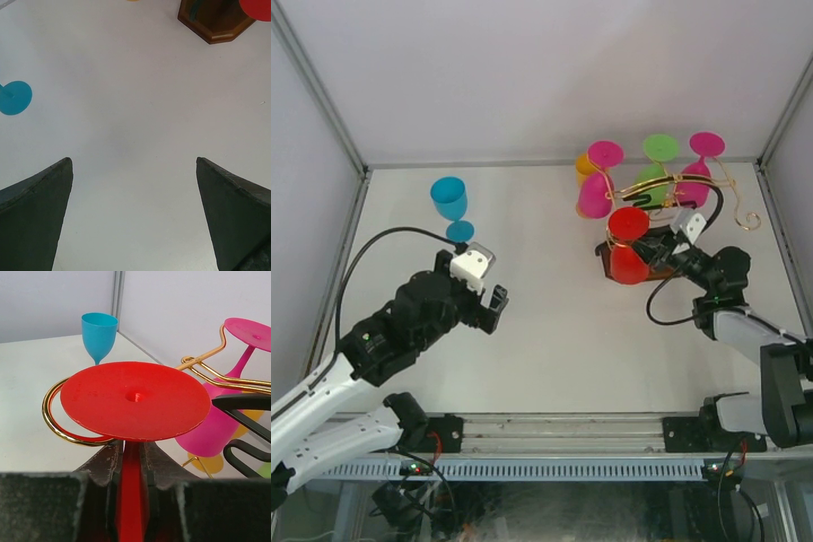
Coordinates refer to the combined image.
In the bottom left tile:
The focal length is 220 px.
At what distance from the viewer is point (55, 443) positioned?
0.424 m

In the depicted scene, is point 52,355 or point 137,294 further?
point 137,294

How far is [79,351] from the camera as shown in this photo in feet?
2.347

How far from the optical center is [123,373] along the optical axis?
0.133m

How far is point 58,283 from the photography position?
28.52 inches

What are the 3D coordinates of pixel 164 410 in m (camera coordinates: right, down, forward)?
(0.014, 0.002, 0.106)

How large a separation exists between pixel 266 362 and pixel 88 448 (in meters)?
0.427

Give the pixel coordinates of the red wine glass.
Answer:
(135, 399)

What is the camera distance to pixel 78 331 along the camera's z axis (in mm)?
868

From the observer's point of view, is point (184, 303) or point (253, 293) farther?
point (184, 303)

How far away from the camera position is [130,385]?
123 millimetres

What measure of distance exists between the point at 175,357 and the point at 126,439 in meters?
0.654

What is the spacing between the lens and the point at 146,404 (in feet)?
0.359

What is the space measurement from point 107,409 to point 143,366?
0.156 ft

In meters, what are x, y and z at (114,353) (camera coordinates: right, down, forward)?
(-0.070, -0.179, 0.748)

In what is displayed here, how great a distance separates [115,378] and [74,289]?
2.538 ft

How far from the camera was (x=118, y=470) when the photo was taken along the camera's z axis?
0.268 feet

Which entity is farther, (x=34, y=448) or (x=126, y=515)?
(x=34, y=448)
